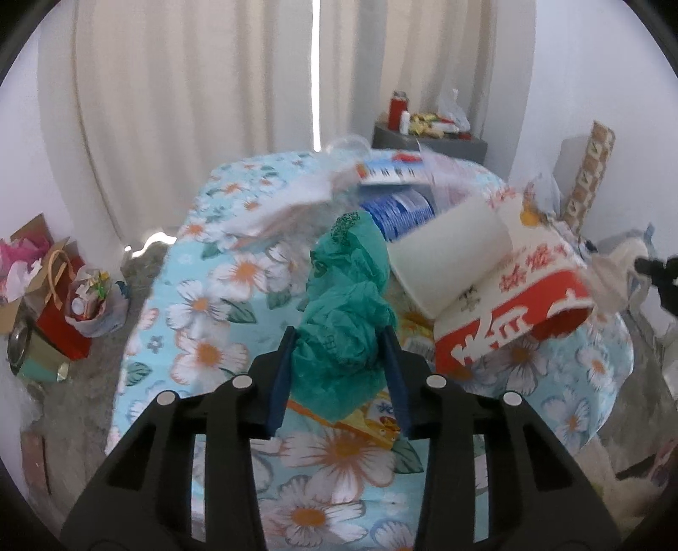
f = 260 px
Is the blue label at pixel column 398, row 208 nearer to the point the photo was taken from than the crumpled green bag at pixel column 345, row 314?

nope

